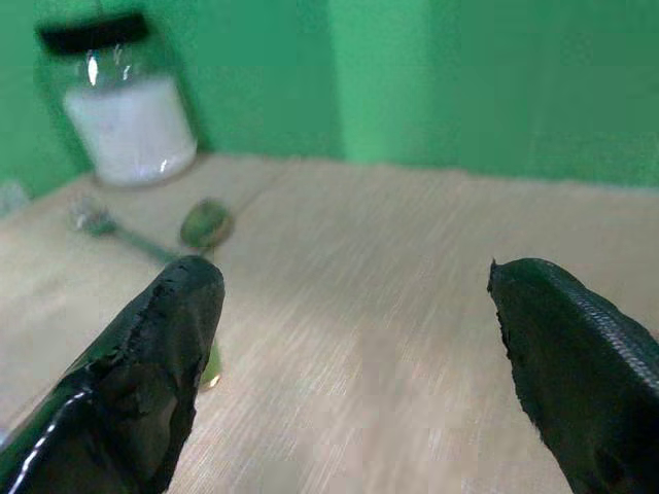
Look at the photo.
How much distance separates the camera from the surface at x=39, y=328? About 27.3 centimeters
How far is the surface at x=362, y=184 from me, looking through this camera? About 37.3 centimeters
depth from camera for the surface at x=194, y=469 About 18.6 centimeters
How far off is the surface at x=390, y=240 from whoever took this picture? About 30.2 centimeters
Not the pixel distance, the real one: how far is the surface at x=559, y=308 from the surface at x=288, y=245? About 25.0 centimeters
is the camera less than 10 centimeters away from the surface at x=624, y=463 Yes
